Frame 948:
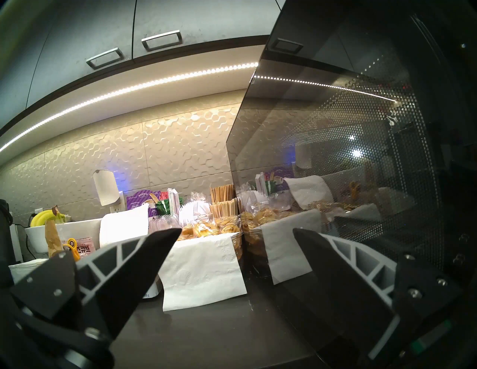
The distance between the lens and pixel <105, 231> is 0.526 metres.
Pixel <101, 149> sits 0.763 metres from the camera.
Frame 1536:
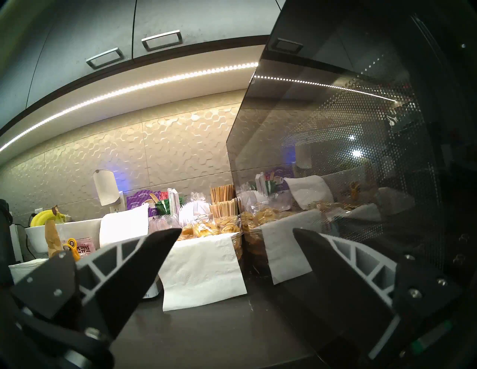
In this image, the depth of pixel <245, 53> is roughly 0.527 metres.
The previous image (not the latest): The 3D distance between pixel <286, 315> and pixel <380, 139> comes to 0.267 metres.
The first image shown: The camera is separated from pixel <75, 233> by 0.498 metres.
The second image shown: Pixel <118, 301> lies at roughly 0.064 metres from the camera.
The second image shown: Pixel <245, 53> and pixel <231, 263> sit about 0.593 metres from each other.
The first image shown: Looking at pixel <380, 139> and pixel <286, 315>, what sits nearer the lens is pixel <380, 139>.
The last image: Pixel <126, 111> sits 0.757 metres from the camera.
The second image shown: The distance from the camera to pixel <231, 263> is 0.335 metres.
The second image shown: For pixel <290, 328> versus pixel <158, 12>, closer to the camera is pixel <290, 328>.
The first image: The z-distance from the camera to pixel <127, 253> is 0.076 metres.
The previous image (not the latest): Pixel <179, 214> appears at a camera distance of 0.593 metres.
